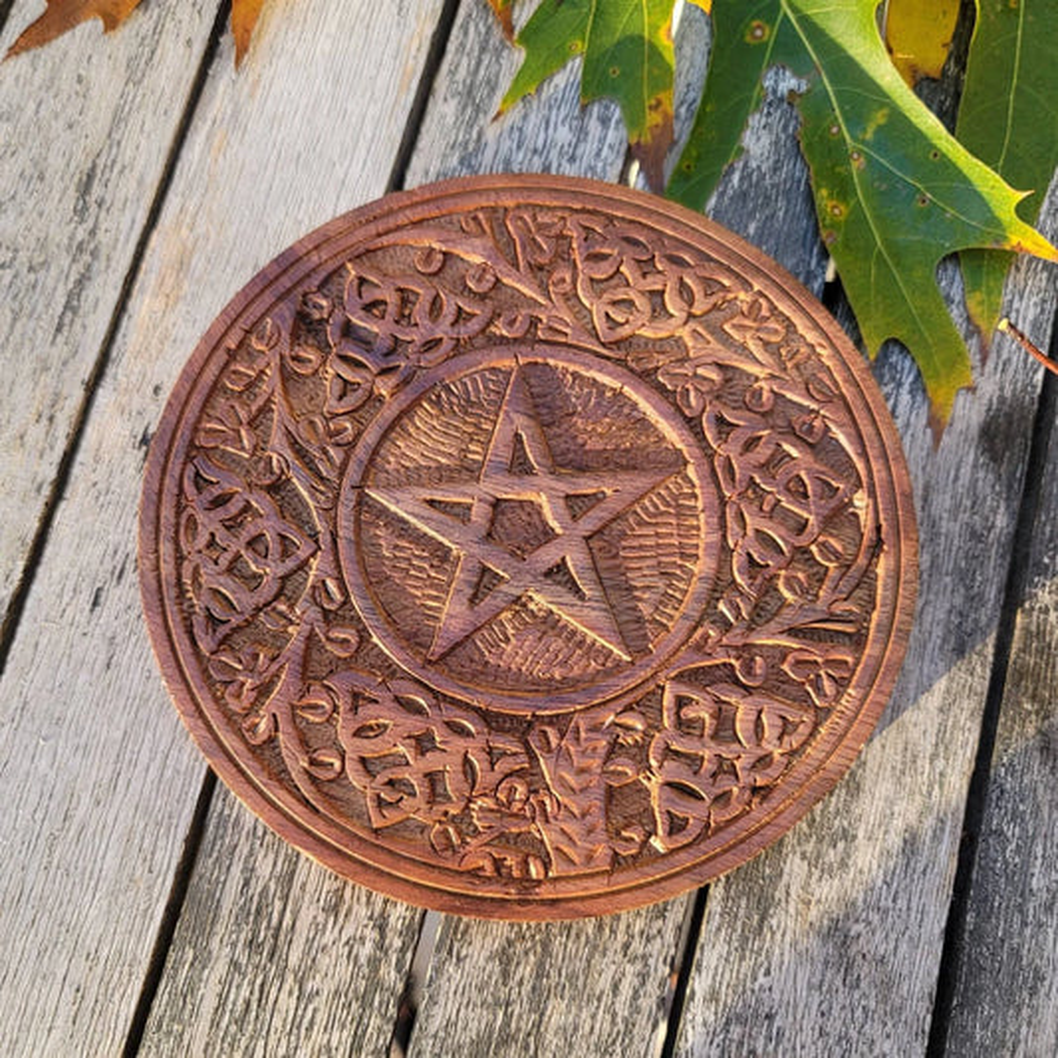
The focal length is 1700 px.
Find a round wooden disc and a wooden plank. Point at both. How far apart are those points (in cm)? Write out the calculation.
Round wooden disc: at (529, 546), depth: about 44.0 cm
Wooden plank: at (284, 937), depth: about 43.8 cm
Gap in the image plane: about 11.9 cm
Depth gap = 44.0 - 43.8 = 0.2 cm
Straight-line distance = sqrt(gap in the image plane^2 + depth gap^2) = sqrt(11.9^2 + 0.2^2) = 11.9 cm
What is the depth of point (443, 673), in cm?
43.2
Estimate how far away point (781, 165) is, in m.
0.486
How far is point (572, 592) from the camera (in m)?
0.435
